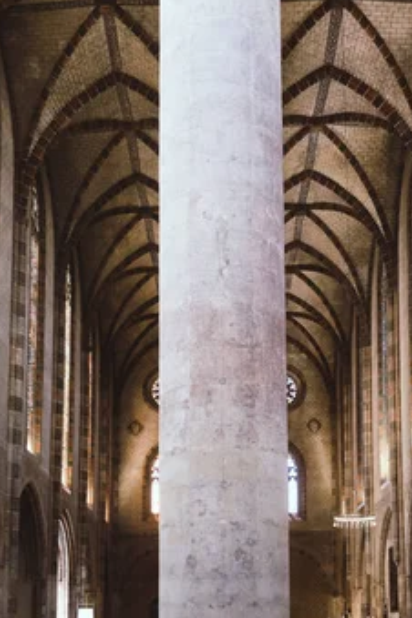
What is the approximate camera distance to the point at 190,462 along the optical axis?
10.5m

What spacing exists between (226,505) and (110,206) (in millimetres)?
32642

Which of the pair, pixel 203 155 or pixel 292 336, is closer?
pixel 203 155

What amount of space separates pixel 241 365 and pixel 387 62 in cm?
2353

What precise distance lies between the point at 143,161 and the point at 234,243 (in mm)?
29449

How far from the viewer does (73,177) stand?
39.0 m

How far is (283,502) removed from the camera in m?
10.8

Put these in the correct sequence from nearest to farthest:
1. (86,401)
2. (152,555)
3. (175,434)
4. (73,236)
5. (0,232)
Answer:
(175,434)
(0,232)
(73,236)
(86,401)
(152,555)

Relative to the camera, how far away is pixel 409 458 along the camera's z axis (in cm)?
3731

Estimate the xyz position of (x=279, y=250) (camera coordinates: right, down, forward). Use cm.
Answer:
(68, -54, 1140)

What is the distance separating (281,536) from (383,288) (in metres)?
32.9

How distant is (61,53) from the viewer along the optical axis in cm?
3219

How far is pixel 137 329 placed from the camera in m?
56.3

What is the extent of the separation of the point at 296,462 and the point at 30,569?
23.8 meters

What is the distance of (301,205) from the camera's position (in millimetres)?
43936

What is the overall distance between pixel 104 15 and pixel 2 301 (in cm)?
770

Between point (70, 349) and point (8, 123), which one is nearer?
point (8, 123)

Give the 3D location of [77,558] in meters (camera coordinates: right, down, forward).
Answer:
(-4.61, 8.96, 44.32)

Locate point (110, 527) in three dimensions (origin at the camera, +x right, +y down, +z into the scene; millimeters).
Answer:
(-4304, 9839, 55563)

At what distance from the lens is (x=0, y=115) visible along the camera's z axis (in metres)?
31.5

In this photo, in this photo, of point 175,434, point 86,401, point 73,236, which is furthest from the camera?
point 86,401

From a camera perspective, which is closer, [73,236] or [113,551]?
[73,236]

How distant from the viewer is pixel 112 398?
56.2m
